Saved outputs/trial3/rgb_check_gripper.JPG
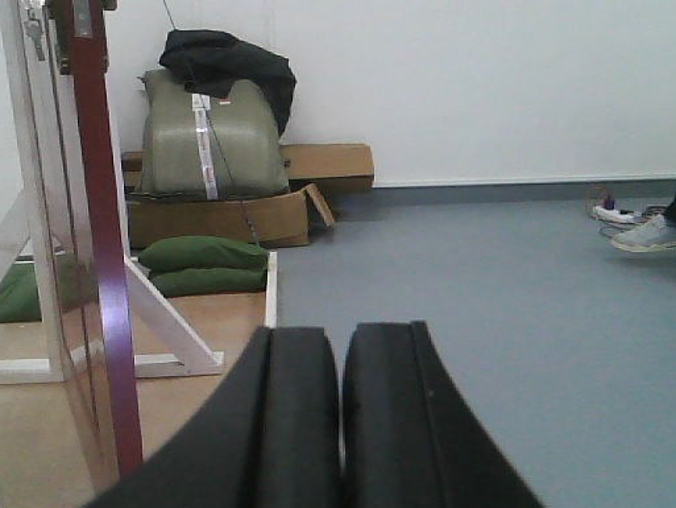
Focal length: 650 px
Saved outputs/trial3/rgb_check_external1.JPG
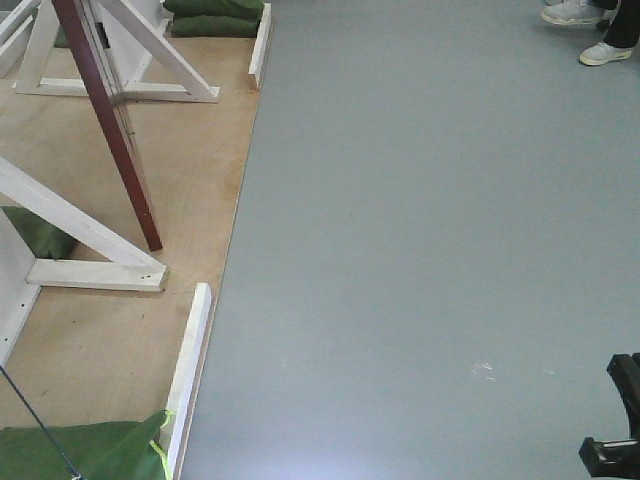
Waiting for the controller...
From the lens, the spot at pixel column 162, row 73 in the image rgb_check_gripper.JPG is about 2.87 m away.
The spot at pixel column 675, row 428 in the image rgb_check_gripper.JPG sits 1.63 m from the camera.
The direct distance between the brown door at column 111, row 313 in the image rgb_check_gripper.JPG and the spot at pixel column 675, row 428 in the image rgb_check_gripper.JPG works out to 1.38 m.
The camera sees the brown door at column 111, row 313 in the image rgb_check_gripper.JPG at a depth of 0.94 m.
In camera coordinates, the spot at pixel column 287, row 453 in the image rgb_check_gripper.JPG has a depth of 0.09 m.
